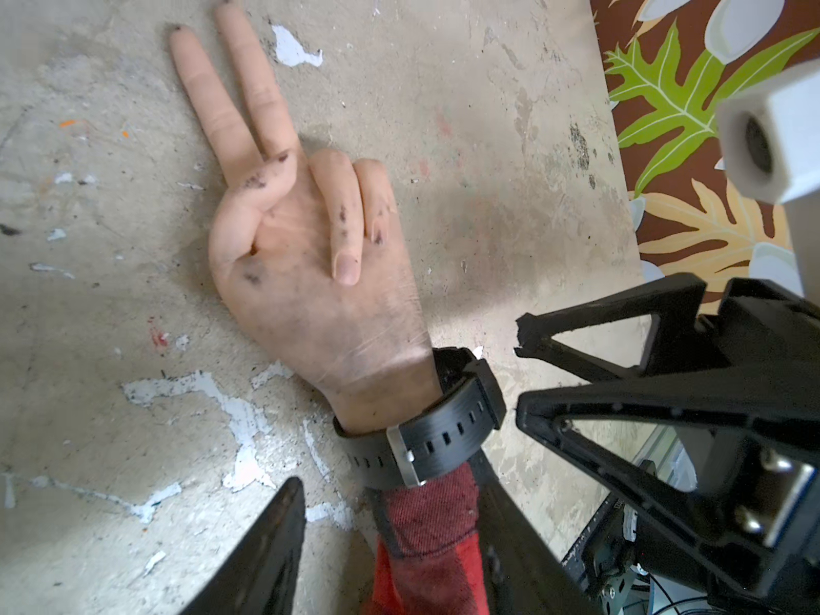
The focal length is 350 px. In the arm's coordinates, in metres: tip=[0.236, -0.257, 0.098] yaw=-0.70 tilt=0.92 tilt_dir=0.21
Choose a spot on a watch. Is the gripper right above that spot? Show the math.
Watch: at (400, 455)
Where the gripper would land: (276, 448)
Gap right in the image ≈ 0.022 m
Gap up in the image ≈ 0.004 m
Image right, in the arm's axes = (cos(yaw), sin(yaw)) = (cos(-0.70), sin(-0.70)) = (0.765, -0.644)
Image up, in the arm's axes = (-sin(yaw), cos(yaw)) = (0.644, 0.765)
Move = gap right * image right + gap up * image up = 0.022 * (0.765, -0.644) + 0.004 * (0.644, 0.765) = (0.019, -0.011) m
New position = tip + move = (0.236, -0.257) + (0.019, -0.011) = (0.255, -0.268) m
Length of the move = sqrt(0.019^2 + (-0.011)^2) = 0.022 m
Lined up (within 0.02 m)? 0.022 >= 0.02, so no
